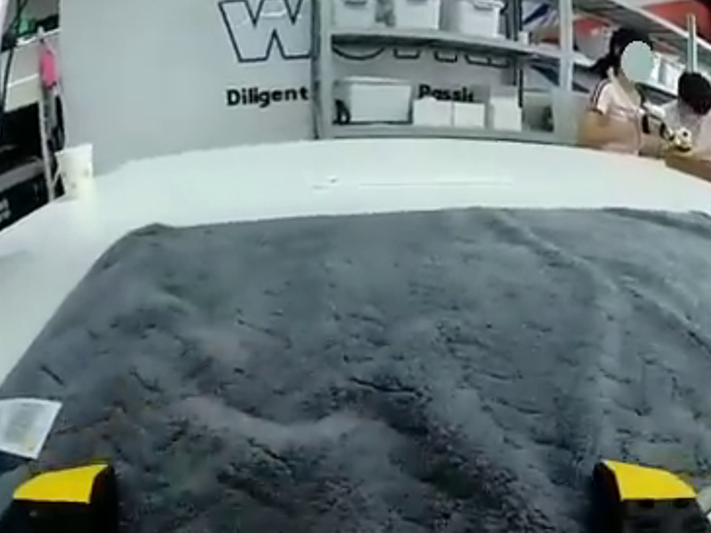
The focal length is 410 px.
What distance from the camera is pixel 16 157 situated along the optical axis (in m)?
2.083

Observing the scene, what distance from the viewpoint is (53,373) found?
0.482ft

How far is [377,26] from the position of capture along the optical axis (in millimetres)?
2105

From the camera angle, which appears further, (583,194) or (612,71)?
(612,71)

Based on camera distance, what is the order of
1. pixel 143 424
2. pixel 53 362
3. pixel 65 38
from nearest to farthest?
1. pixel 143 424
2. pixel 53 362
3. pixel 65 38

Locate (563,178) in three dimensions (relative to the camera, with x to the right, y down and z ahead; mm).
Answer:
(338, -147, 603)

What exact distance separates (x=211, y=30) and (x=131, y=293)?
2.700 meters

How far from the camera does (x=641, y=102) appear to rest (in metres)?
1.361

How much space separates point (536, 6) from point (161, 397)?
11.648 feet

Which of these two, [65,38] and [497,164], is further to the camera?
[65,38]

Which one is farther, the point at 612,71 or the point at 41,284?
the point at 612,71

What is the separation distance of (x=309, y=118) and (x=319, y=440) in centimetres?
273.2

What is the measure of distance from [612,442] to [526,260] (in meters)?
0.169

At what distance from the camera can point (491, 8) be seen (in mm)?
1977

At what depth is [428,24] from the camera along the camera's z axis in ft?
6.443

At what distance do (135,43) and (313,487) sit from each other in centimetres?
290.4

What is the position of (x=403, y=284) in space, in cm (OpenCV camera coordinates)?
(2.7, 1.0, 23.4)

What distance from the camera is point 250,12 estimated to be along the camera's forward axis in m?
2.284

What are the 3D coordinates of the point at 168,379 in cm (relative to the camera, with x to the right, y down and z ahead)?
(-7.6, 4.5, 15.1)

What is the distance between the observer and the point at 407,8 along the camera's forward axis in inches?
75.13

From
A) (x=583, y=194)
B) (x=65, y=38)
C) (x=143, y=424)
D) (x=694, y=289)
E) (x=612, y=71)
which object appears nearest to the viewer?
(x=143, y=424)

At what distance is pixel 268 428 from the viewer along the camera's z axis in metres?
0.130
